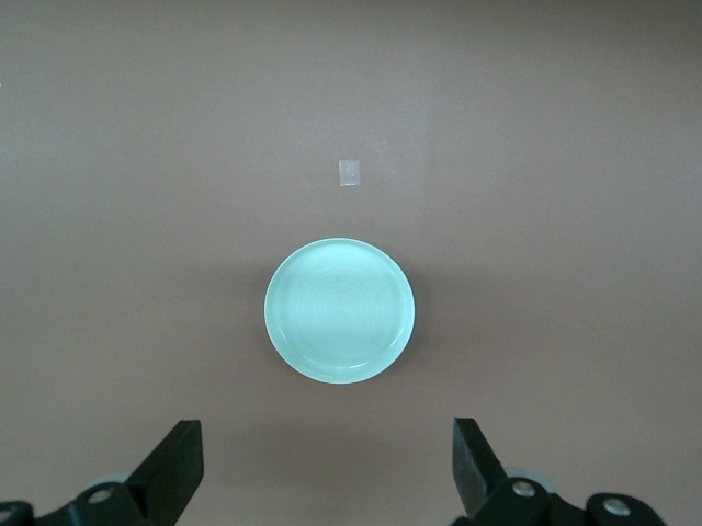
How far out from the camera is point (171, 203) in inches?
20.42

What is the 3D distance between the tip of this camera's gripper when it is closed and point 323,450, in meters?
0.449

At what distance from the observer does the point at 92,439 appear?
0.575m

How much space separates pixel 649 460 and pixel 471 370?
0.896 feet

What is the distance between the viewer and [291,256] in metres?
0.519

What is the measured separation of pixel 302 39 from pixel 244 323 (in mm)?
349

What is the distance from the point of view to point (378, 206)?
51.7 centimetres

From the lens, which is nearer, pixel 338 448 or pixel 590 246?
pixel 590 246

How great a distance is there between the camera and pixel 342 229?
52.3 centimetres

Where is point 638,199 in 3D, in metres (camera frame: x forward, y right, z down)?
(0.509, 0.344, -0.082)

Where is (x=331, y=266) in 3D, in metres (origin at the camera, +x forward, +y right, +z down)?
(0.529, -0.028, -0.001)

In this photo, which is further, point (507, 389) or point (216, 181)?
point (507, 389)

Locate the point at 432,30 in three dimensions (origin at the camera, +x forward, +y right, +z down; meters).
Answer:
(0.479, 0.089, -0.270)

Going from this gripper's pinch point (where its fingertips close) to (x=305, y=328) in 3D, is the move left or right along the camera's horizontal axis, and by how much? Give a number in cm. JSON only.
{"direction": "left", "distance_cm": 5.2}

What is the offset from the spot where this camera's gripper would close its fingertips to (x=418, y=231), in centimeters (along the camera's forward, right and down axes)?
(35.6, 8.9, -10.6)

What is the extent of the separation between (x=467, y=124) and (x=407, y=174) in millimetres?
91

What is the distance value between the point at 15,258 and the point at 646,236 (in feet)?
2.588

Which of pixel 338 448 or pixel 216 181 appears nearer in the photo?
pixel 216 181

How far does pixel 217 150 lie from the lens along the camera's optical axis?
506 mm

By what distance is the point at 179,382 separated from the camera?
1.839 feet

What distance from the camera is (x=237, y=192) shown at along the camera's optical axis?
1.693 feet

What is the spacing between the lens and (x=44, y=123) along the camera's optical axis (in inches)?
19.81

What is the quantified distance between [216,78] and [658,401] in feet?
2.260

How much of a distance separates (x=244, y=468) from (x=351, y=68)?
533 millimetres

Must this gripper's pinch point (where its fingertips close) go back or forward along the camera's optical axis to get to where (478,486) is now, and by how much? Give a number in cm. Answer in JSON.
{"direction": "back", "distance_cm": 4.8}
